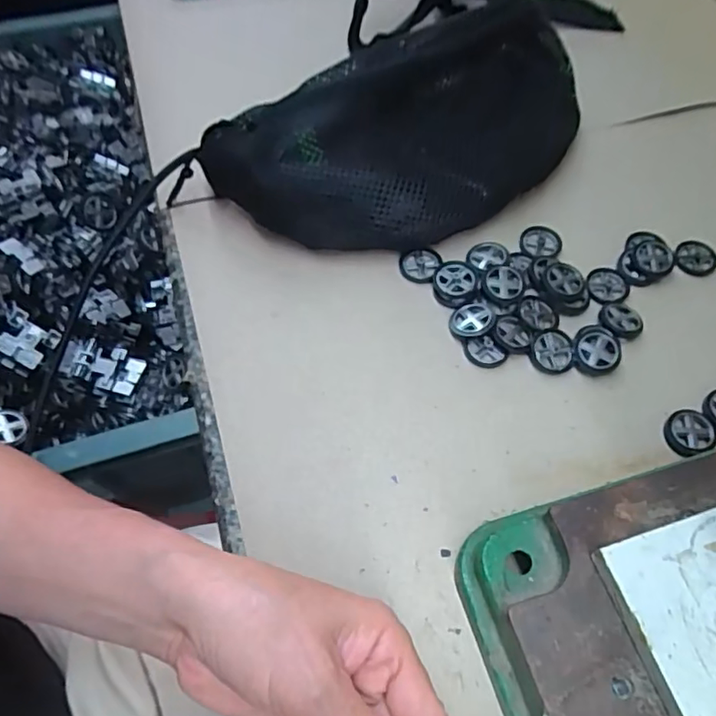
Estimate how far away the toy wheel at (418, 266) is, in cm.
37.8
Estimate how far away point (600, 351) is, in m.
0.344
